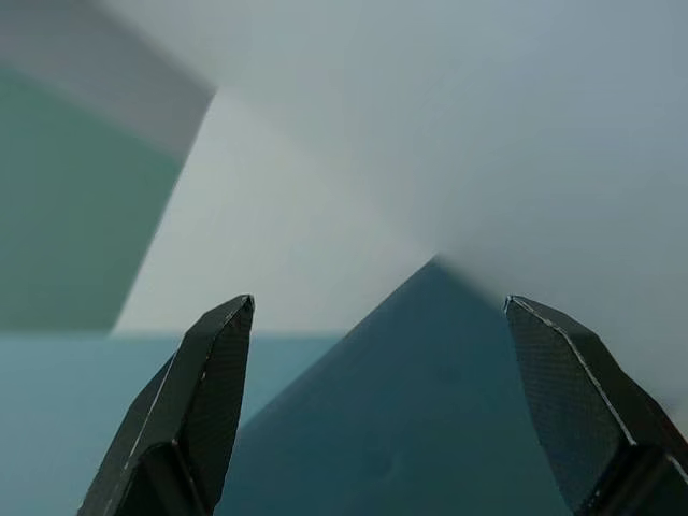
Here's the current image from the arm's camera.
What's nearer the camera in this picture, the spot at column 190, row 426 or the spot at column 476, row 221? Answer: The spot at column 190, row 426.
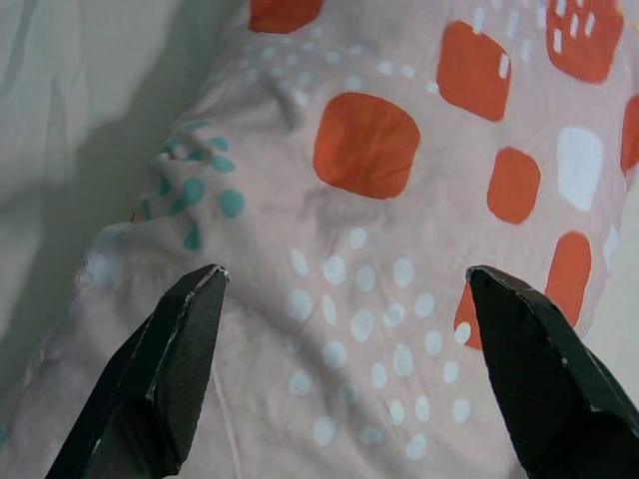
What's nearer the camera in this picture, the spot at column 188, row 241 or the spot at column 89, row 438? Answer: The spot at column 89, row 438.
